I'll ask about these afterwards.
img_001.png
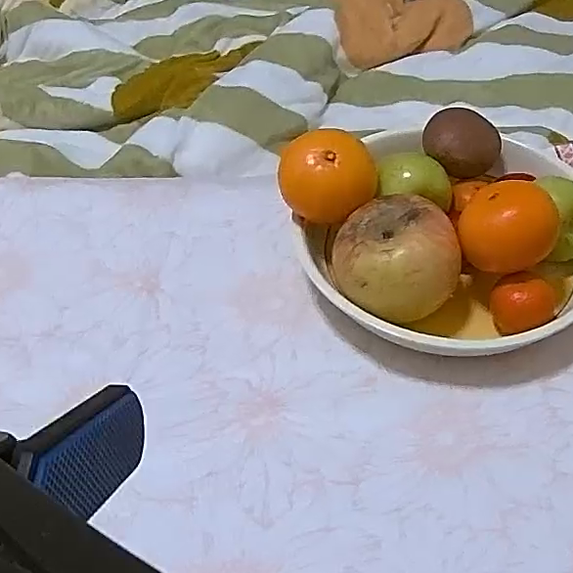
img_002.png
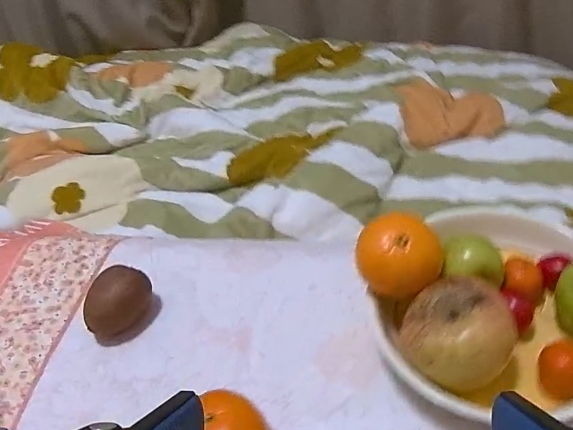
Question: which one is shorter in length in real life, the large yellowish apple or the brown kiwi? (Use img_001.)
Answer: brown kiwi

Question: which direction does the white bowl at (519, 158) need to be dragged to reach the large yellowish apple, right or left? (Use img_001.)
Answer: left

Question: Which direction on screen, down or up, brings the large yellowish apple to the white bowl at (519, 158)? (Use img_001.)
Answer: up

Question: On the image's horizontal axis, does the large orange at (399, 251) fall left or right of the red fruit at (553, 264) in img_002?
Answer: left

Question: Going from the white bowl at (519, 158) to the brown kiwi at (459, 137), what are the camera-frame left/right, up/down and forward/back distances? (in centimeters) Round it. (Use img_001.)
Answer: left 5, up 1, back 3

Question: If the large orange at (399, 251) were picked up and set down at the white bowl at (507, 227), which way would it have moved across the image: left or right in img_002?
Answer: right

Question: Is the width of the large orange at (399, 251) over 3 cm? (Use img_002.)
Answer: Yes.

